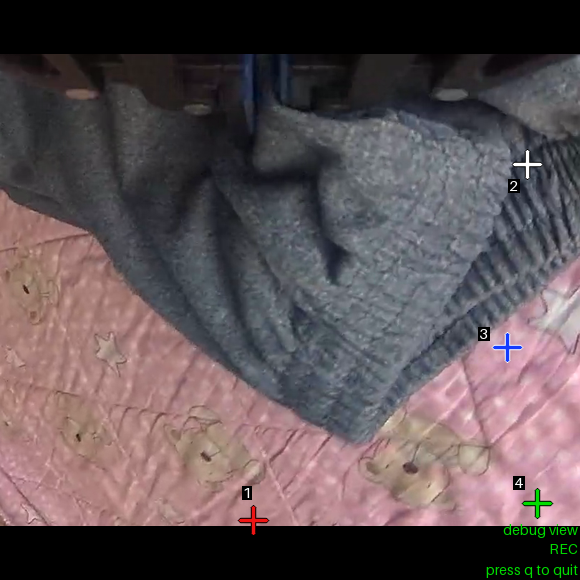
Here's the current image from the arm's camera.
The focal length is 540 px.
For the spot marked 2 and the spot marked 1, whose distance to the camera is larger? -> the spot marked 1
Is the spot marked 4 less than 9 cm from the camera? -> no
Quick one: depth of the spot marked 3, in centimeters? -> 19.6 cm
